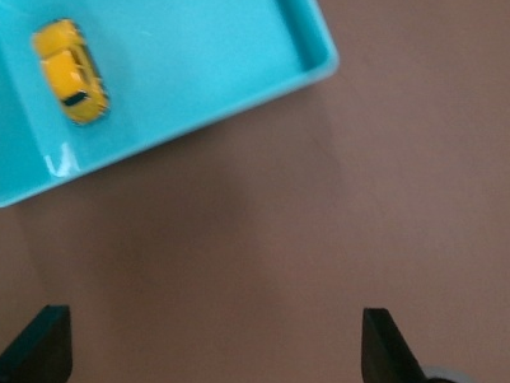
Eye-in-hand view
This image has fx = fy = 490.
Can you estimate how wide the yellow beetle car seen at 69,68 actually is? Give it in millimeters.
49 millimeters
